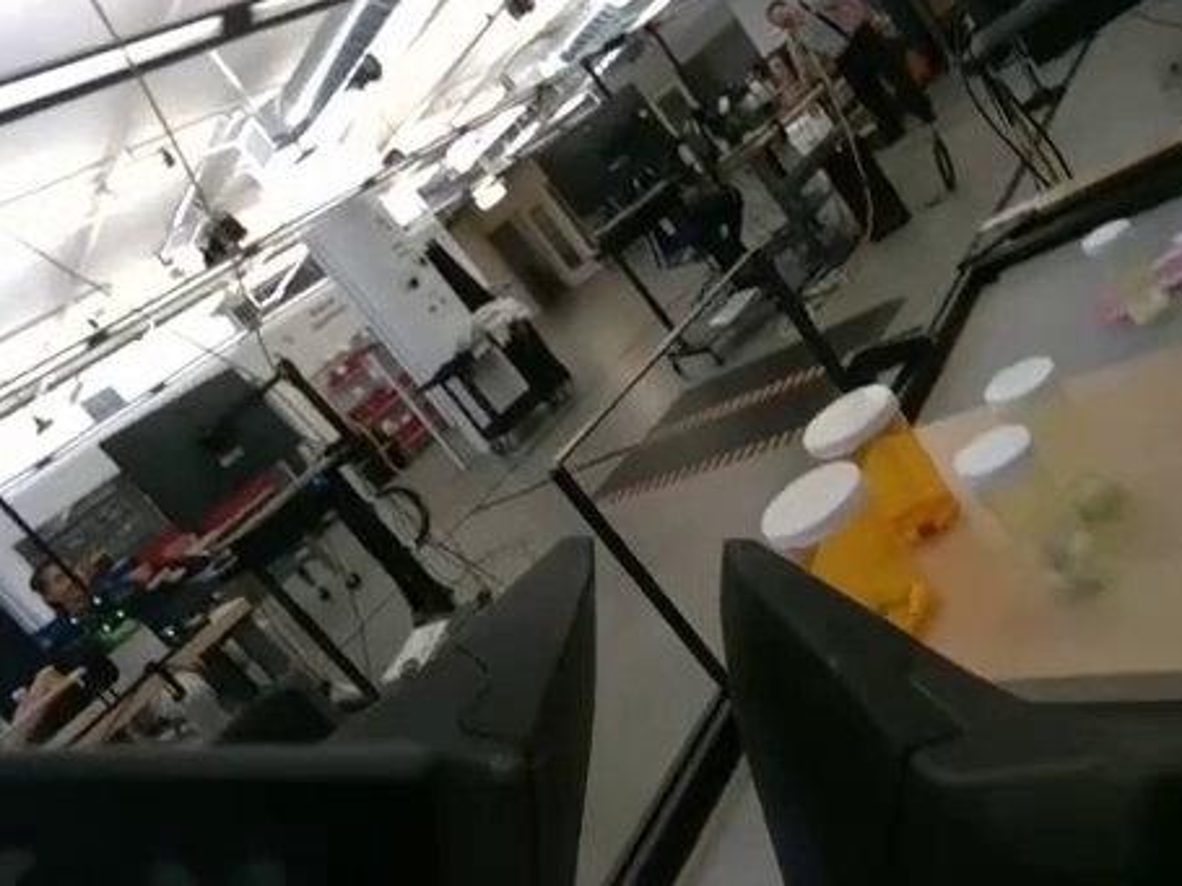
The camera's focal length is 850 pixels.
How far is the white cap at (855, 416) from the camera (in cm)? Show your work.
Real span ≈ 4.8 cm
Opposite edges: (808, 452), (889, 392)
Span in the image = sqrt((889 - 808)^2 + (452 - 392)^2) = 101 px
Distance from the camera = focal length * real span / span in the image = 850 * 4.8 / 101 = 40.4 cm
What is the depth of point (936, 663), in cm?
7.1
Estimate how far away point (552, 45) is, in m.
3.78
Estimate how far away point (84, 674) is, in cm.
234.3
